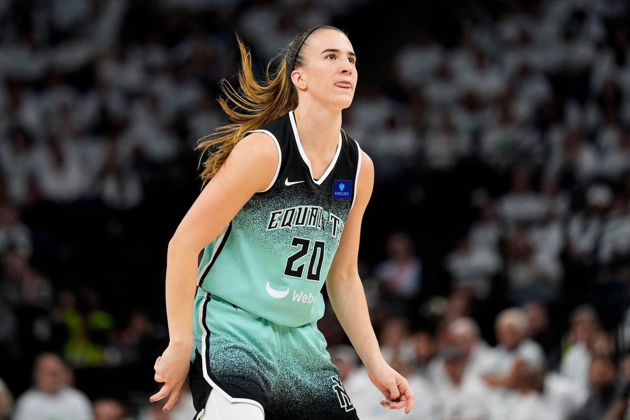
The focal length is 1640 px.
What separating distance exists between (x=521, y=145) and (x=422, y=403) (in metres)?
8.81

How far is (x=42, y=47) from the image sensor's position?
29.2m

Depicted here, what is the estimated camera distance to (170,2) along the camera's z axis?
104 feet

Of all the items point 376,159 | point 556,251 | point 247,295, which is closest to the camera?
point 247,295

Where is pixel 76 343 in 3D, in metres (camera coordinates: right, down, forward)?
(-2.98, 1.67, 20.56)

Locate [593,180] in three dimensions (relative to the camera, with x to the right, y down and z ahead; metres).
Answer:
(3.84, -0.41, 22.69)

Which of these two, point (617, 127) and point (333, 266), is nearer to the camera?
point (333, 266)

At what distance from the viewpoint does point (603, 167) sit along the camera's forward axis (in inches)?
928

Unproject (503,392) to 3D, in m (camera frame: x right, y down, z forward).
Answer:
(1.94, 1.88, 16.94)

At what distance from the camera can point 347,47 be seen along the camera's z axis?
25.0 feet

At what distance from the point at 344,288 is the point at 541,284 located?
13.1 metres

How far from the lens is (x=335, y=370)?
775cm

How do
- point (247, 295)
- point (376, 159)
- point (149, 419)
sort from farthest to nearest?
point (376, 159) > point (149, 419) > point (247, 295)

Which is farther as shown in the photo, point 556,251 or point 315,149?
point 556,251

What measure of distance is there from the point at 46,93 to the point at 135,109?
157 centimetres

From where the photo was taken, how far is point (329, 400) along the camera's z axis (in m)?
7.44

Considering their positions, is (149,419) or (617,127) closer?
(149,419)

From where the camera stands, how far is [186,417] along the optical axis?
17.2m

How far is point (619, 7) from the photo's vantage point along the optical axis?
26.8 metres

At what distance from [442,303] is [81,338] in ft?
15.1

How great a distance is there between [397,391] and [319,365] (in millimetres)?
530

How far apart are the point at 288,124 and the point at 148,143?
20266 millimetres

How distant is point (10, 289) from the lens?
68.3 feet
